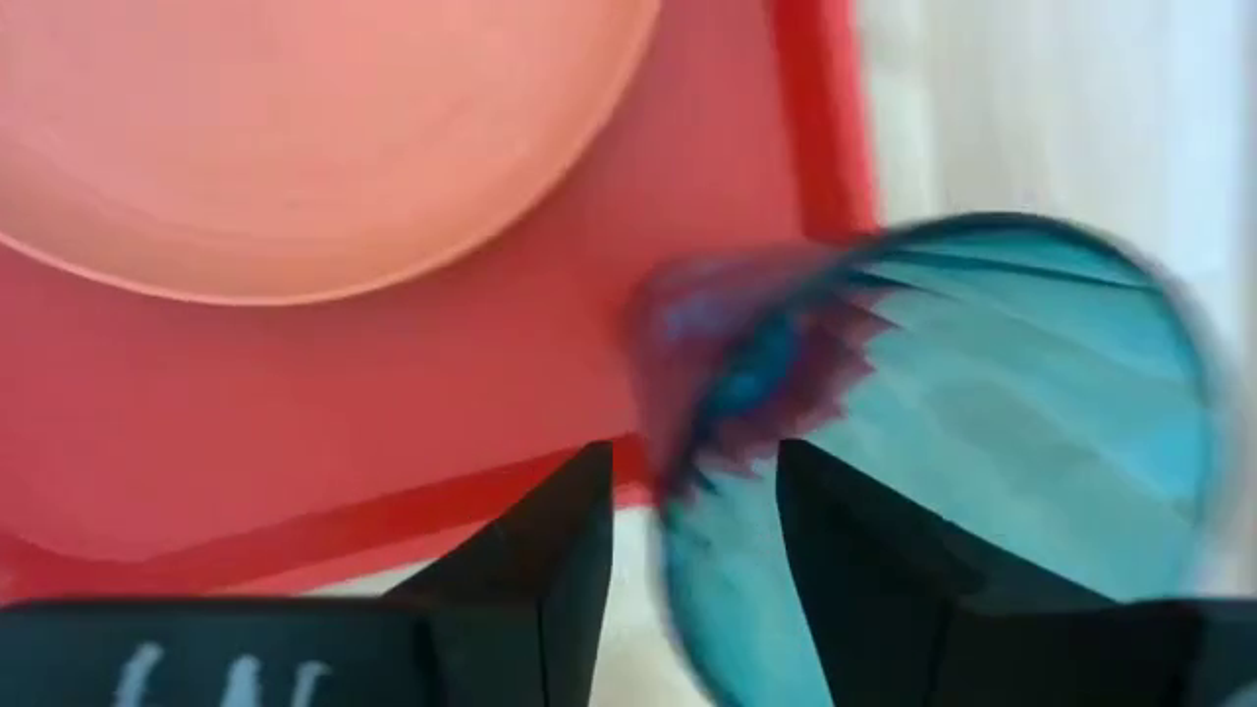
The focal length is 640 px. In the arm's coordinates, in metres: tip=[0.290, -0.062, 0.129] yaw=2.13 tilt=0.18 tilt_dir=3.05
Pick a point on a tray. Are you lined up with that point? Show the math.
Tray: pixel (256, 450)
Spot straight below the gripper: (620, 333)
Gap right in the image ≈ -0.130 m
Gap up in the image ≈ -0.039 m
Image right, in the arm's axes = (cos(yaw), sin(yaw)) = (cos(2.13), sin(2.13)) = (-0.531, 0.848)
Image up, in the arm's axes = (-sin(yaw), cos(yaw)) = (-0.848, -0.531)
Move = gap right * image right + gap up * image up = -0.130 * (-0.531, 0.848) + (-0.039) * (-0.848, -0.531) = (0.102, -0.090) m
Goal = tip + move = (0.290, -0.062) + (0.102, -0.090) = (0.392, -0.152) m
Length of the move = sqrt(0.102^2 + (-0.090)^2) = 0.136 m
Lined up (within 0.02 m)? 0.136 >= 0.02, so no
